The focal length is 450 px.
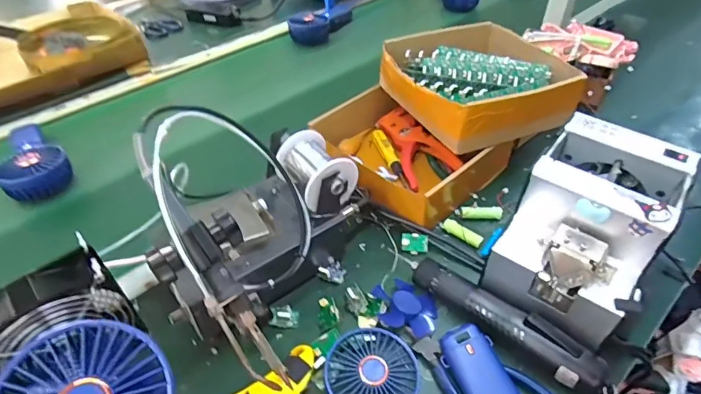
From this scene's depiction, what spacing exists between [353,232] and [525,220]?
0.665 ft

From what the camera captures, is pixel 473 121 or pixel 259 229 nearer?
pixel 259 229

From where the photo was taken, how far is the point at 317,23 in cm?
94.4

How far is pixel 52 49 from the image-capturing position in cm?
85.6

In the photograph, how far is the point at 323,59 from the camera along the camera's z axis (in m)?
1.00

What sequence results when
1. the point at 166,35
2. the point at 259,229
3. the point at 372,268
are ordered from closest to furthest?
the point at 259,229, the point at 372,268, the point at 166,35

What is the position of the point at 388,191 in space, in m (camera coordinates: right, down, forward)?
(0.045, -0.007, 0.547)

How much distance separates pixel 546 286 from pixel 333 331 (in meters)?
0.21

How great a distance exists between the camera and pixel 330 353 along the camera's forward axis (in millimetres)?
430

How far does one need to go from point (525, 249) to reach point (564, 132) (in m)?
0.13

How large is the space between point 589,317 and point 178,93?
797mm

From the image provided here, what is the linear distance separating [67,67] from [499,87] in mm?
718

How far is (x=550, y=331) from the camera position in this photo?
423mm

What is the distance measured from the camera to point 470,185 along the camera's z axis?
0.62 m

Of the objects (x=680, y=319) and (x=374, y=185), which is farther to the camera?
(x=680, y=319)

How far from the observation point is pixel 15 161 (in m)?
0.61

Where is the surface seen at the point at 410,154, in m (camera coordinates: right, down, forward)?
(0.085, -0.060, 0.642)

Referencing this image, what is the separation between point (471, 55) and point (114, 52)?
24.66 inches

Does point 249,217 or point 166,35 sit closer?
point 249,217

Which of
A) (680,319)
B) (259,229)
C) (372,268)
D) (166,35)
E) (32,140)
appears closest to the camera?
(259,229)

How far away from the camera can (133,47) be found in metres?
0.84

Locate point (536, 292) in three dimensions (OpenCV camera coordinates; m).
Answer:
(0.178, 0.092, 0.437)

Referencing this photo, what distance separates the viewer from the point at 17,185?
0.59 metres
